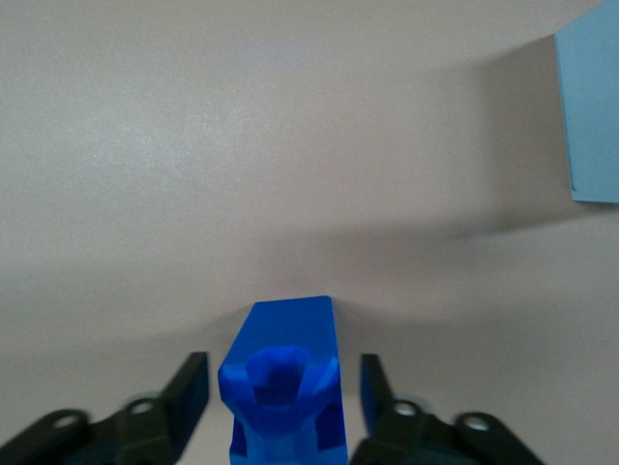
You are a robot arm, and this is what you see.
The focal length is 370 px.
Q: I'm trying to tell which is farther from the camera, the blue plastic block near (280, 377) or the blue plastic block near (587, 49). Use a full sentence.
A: Seen from the camera, of the blue plastic block near (280, 377) and the blue plastic block near (587, 49) the further one is the blue plastic block near (587, 49).
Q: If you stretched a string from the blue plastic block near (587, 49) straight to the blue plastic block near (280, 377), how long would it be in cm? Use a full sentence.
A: Taking depth into account, the blue plastic block near (587, 49) and the blue plastic block near (280, 377) are 20.5 cm apart.
